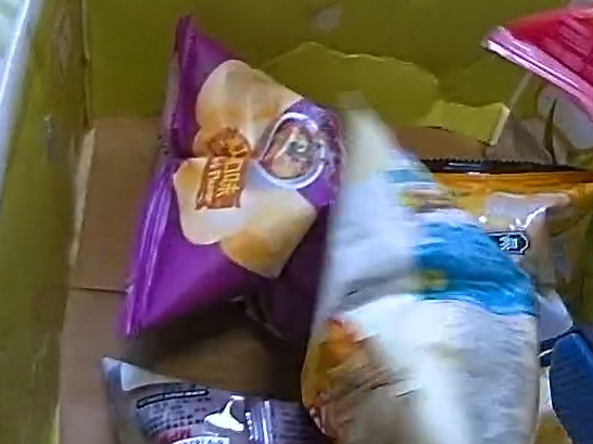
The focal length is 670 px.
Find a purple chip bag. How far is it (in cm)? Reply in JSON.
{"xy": [248, 172], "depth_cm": 24.1}
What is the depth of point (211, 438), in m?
0.196
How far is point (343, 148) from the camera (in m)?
0.247
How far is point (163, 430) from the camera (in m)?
0.201
